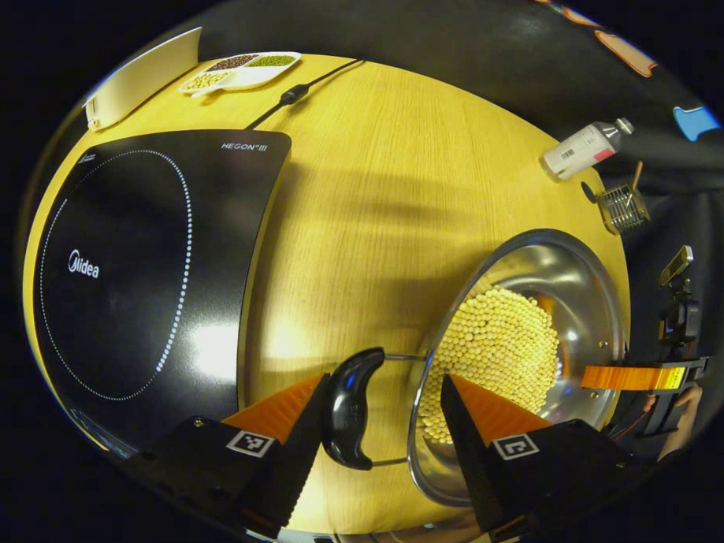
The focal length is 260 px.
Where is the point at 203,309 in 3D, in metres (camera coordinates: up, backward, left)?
(-0.022, -0.115, 0.086)

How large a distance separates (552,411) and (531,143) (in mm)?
447

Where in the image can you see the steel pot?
(562,278)

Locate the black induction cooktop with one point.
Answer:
(145, 278)

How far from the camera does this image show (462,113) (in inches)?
10.51

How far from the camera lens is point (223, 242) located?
12.5 centimetres

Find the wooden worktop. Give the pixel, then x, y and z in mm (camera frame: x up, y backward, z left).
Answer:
(373, 207), at (60, -201, -9)

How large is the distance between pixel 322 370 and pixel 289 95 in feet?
0.95

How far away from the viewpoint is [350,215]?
19.5 cm

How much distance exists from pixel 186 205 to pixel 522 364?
0.32 metres

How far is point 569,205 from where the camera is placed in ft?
0.93

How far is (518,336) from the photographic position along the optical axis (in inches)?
7.95

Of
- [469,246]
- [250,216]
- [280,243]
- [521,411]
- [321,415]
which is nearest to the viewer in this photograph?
[521,411]

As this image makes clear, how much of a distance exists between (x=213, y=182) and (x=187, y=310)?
8.8 cm

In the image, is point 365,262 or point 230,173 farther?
point 365,262

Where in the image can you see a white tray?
(141,78)

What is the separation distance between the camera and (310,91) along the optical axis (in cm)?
22.3

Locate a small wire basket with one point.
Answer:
(625,207)

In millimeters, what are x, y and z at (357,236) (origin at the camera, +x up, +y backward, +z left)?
(31, -192, 4)

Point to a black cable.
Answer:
(302, 88)

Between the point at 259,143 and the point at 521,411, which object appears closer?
the point at 521,411

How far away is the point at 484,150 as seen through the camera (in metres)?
0.26

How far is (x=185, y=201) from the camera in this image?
0.407 ft
